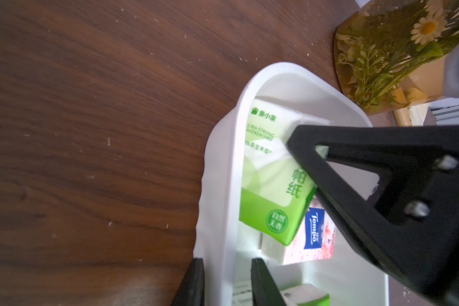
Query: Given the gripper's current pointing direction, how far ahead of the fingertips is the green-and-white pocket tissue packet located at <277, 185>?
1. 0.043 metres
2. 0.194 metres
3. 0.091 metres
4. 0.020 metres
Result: 4
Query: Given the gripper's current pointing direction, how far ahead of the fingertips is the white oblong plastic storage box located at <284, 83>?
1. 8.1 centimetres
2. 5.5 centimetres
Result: 2
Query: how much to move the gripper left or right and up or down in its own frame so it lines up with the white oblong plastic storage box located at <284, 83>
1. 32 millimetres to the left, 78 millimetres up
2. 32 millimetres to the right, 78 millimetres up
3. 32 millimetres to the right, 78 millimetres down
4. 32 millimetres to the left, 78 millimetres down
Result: 2
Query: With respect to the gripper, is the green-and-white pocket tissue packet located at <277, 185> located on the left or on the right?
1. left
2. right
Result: 2
